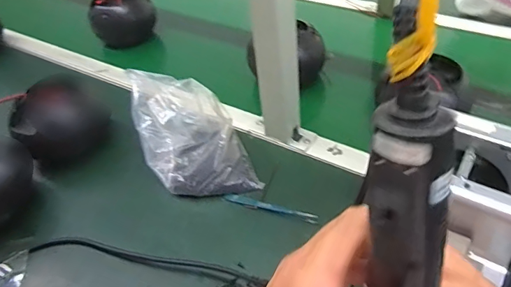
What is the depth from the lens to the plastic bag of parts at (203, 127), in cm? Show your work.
Edge pixels: (126, 71), (262, 189)
True span across the line of sight ≈ 24.6 cm
Apparent span = √((262 - 126)² + (189 - 71)²) = 180 px
Focal length ≈ 440 px
Depth = focal length · true span / apparent span = 440 · 24.6 / 180 = 60.1 cm
